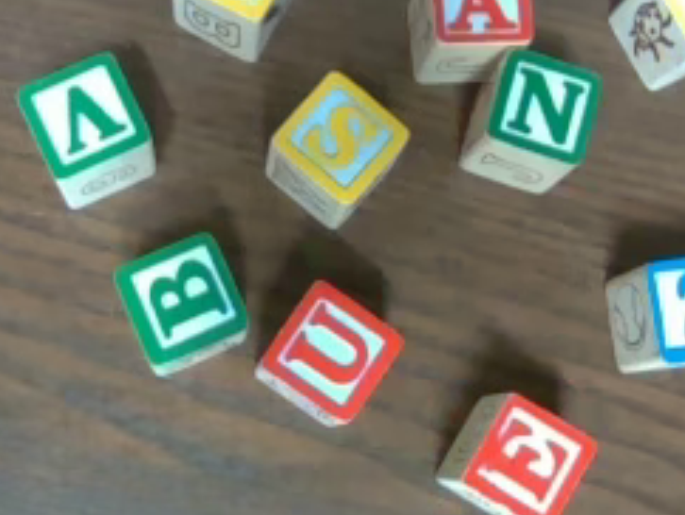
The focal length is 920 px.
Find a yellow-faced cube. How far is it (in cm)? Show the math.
Position in the image: (338, 145)
Edge pixels: (292, 198), (376, 102)
Size in the image = √((376 - 292)² + (198 - 102)²) = 128 px
Real size ≈ 3.7 cm
Depth = focal length × real size / size in the image = 920 × 3.7 / 128 = 26.6 cm
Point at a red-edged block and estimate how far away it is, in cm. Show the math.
Position in the image: (338, 346)
Edge pixels: (298, 404), (364, 308)
Size in the image = √((364 - 298)² + (404 - 308)²) = 116 px
Real size ≈ 3.2 cm
Depth = focal length × real size / size in the image = 920 × 3.2 / 116 = 25.4 cm
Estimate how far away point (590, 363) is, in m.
0.290
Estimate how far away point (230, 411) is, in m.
0.282
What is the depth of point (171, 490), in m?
0.278
